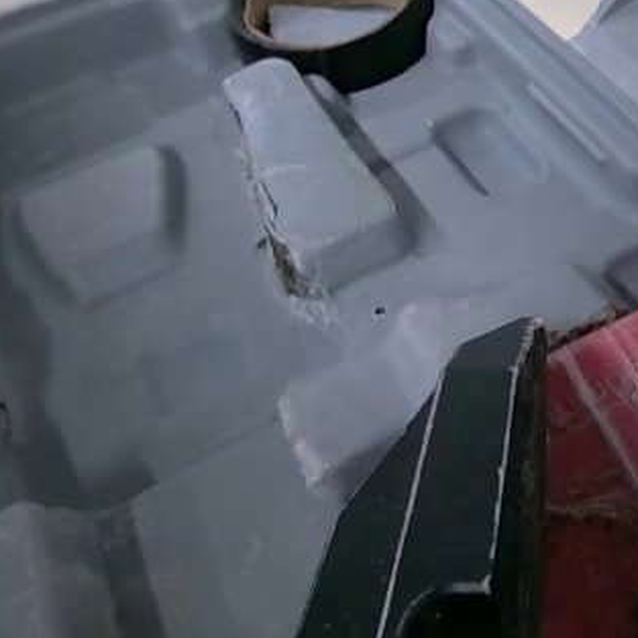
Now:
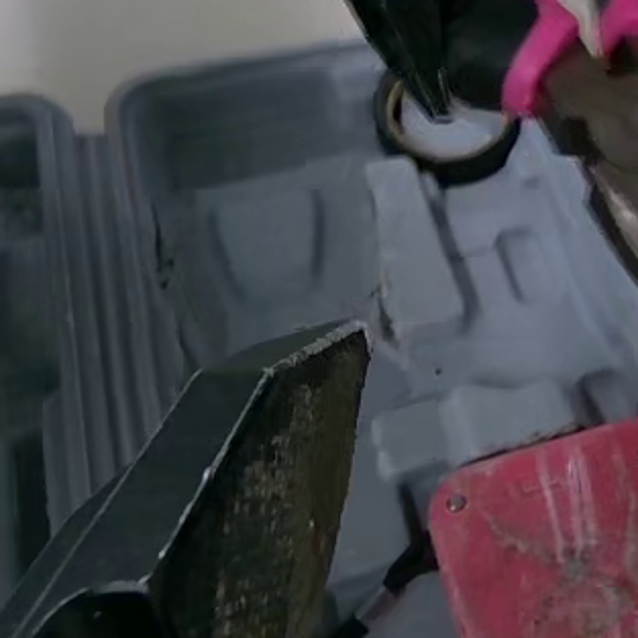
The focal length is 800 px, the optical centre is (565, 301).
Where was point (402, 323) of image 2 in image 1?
[303, 249]
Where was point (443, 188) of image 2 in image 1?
[343, 92]
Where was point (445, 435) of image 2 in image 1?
[397, 378]
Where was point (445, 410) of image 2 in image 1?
[391, 346]
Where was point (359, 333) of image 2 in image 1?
on the gripper
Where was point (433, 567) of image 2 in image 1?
hidden
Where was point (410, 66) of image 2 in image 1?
moved
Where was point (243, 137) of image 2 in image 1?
[61, 113]
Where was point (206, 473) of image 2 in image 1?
on the gripper
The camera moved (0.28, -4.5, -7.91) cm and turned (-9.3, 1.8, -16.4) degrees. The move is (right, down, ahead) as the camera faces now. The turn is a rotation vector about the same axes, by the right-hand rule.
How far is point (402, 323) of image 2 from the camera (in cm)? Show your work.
In image 1: (303, 249)
Lens distortion: small
With the camera's turn undone = (303, 249) rotated by (9.3, -1.8, 16.4) degrees = (312, 37)
Parallax in y = 37 - 323 = -286 px
Pixels from centre = 37 - 301 = -264 px
Depth = (focal length * move down - pixels from centre * move ahead) / parallax = (800 * (-4.5) - (-264) * (-7.91)) / (-286) = (-3600 - 2088.24) / (-286) = -5688.24 / (-286) = 19.9 cm
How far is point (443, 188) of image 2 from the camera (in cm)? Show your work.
In image 1: (343, 92)
Lens distortion: small
With the camera's turn undone = (343, 92) rotated by (9.3, -1.8, 16.4) degrees = (393, -119)
Parallax in y = -119 - 188 = -307 px
Pixels from centre = -119 - 301 = -420 px
Depth = (focal length * move down - pixels from centre * move ahead) / parallax = (800 * (-4.5) - (-420) * (-7.91)) / (-307) = (-3600 - 3322.2) / (-307) = -6922.2 / (-307) = 22.5 cm
